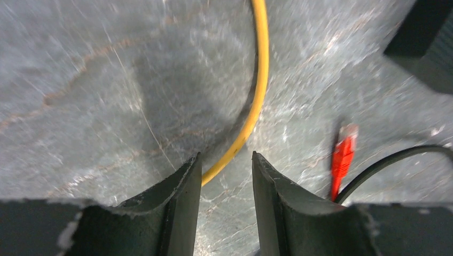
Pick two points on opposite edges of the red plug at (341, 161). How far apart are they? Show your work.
True size: about 1.4 cm
Opposite edges: (332, 159), (350, 164)
Size in the image = sqrt((350 - 332)^2 + (164 - 159)^2) = 19 px
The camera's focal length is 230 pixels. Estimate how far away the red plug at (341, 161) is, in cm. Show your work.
Depth = focal length * true size / size in the image = 230 * 1.4 / 19 = 16.9 cm
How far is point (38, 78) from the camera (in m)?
0.117
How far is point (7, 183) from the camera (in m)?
0.132
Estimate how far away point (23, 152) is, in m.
0.128
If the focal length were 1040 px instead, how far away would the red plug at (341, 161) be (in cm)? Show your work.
Depth = focal length * true size / size in the image = 1040 * 1.4 / 19 = 76.6 cm
